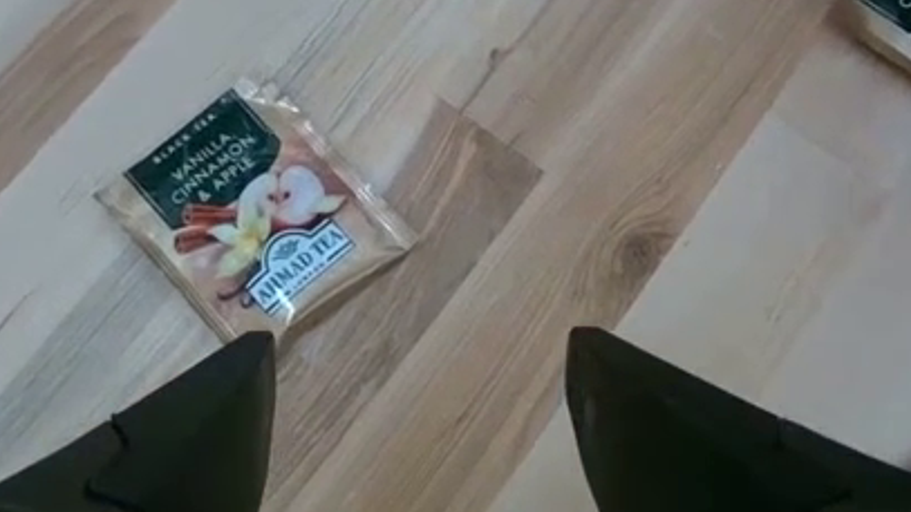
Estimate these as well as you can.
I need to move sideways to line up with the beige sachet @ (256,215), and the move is 0.04 m left.
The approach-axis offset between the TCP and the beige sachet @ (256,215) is 0.11 m.
